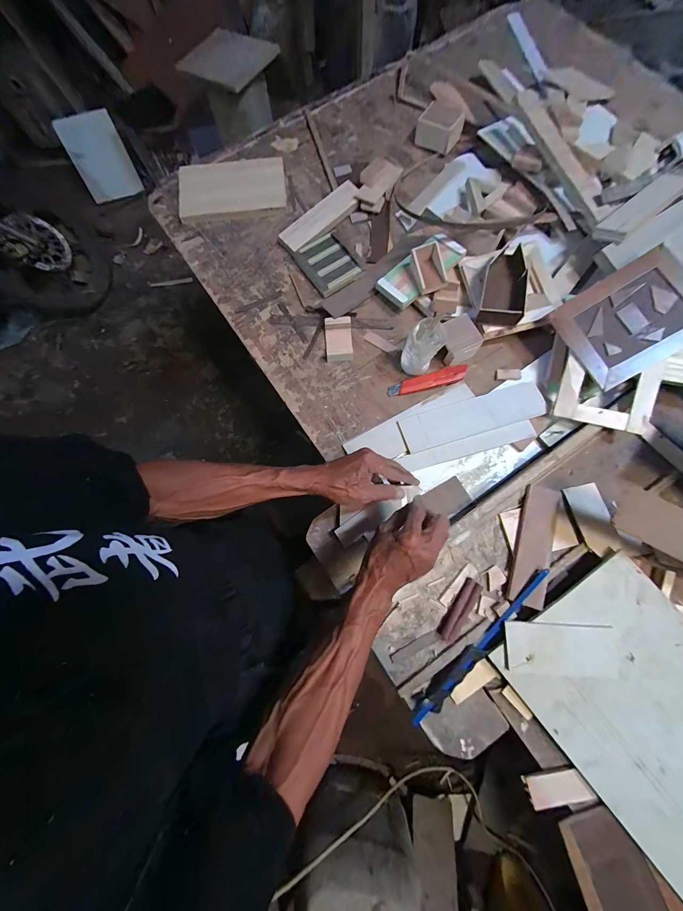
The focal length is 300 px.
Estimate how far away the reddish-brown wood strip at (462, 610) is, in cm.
46.2
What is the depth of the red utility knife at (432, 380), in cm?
56.8
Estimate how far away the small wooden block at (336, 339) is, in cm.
58.7
